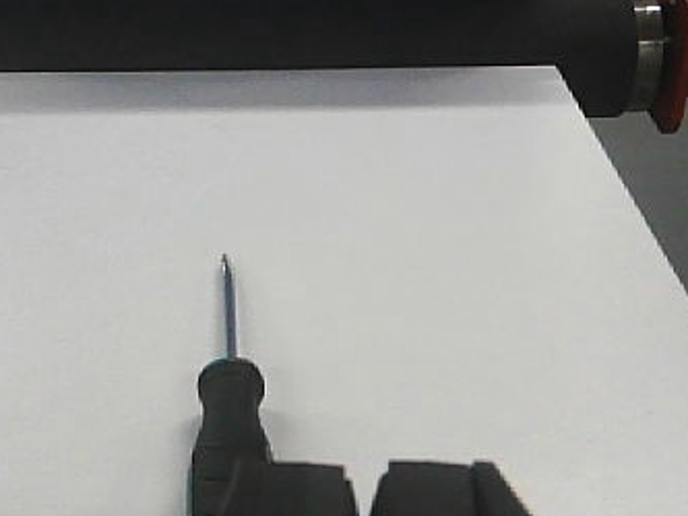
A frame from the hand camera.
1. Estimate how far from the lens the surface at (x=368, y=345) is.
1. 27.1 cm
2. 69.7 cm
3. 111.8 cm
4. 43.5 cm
4.
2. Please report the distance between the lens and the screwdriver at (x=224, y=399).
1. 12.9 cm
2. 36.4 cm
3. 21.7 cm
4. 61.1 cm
2.
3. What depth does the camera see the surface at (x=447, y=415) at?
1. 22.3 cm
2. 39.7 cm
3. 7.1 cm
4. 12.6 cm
2.
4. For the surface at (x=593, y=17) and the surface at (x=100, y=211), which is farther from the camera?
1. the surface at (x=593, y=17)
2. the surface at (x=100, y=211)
1.
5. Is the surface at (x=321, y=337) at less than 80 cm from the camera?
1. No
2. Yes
2.
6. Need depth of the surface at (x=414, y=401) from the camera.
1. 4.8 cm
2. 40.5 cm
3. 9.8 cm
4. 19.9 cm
2.
